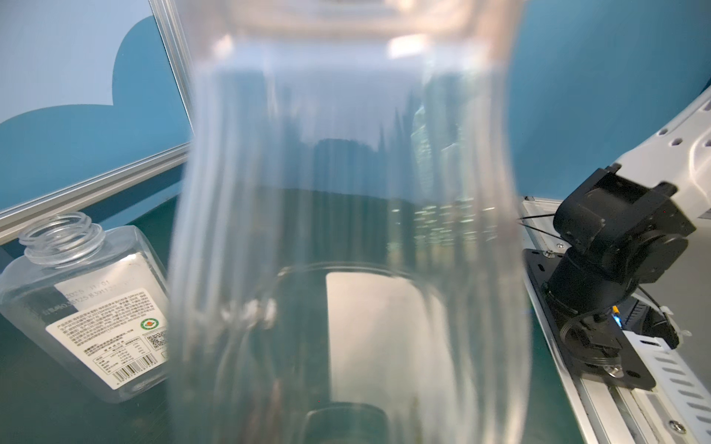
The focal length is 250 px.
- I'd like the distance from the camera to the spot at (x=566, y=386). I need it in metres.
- about 0.240m
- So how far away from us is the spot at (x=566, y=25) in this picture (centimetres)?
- about 38.1cm
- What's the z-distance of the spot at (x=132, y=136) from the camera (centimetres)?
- about 47.5cm
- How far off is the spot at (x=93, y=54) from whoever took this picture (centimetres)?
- about 40.0cm
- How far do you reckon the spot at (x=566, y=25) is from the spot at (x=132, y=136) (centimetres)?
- about 76.1cm
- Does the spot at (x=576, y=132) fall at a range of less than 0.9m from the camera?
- yes
